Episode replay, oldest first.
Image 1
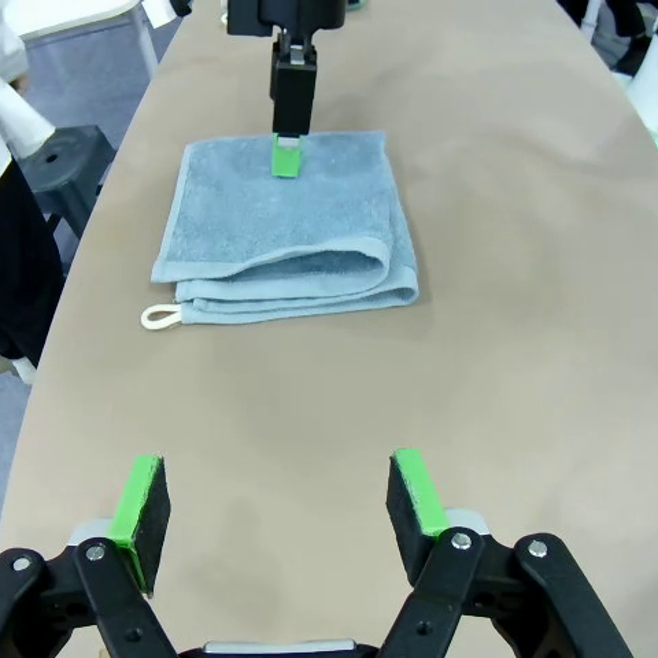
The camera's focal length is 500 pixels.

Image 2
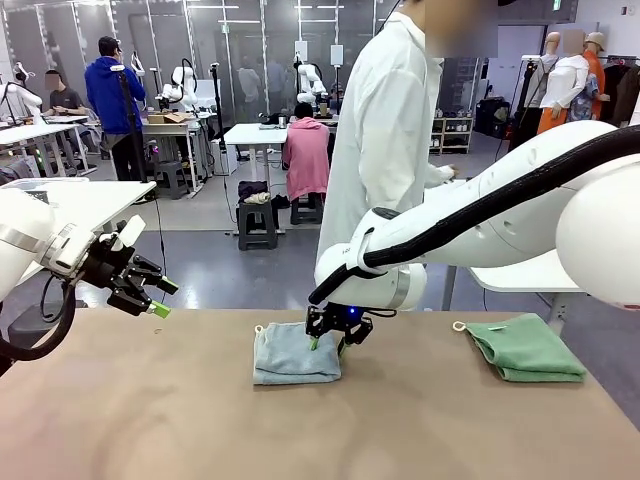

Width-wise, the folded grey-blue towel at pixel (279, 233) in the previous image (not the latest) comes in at 19.6 cm.
